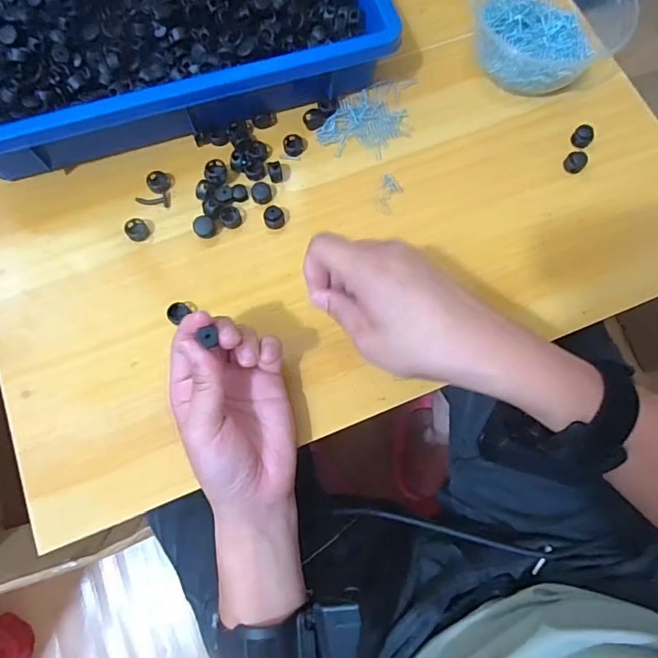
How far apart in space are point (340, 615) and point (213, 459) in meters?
0.13

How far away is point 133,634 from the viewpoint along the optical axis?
2.487ft

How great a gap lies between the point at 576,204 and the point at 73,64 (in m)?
0.44

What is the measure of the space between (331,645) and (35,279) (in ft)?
1.12

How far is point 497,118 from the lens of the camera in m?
0.44

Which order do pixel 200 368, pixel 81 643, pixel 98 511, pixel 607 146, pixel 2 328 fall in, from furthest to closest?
pixel 81 643 > pixel 607 146 > pixel 2 328 > pixel 98 511 > pixel 200 368

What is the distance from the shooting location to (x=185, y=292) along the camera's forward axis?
1.266 ft

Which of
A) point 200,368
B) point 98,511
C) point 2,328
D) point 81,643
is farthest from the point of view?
point 81,643

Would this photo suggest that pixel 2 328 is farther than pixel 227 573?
Yes

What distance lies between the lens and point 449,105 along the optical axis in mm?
445

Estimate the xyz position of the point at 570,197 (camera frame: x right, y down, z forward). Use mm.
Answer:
(210, -115, 419)

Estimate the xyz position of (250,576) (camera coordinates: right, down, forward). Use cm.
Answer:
(-5.0, 15.8, 30.8)

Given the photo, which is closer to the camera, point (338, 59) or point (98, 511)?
point (98, 511)

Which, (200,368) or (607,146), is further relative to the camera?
(607,146)

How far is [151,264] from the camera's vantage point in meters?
0.40

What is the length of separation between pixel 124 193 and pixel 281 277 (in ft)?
0.50

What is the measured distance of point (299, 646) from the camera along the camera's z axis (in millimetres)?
309

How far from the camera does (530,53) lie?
42.4 centimetres

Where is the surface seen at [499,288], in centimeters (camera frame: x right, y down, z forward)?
(13.7, -3.3, 38.8)

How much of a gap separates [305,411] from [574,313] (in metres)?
0.23

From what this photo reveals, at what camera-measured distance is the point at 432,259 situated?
396 millimetres

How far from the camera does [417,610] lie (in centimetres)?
37.3

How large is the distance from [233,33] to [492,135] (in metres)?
0.24
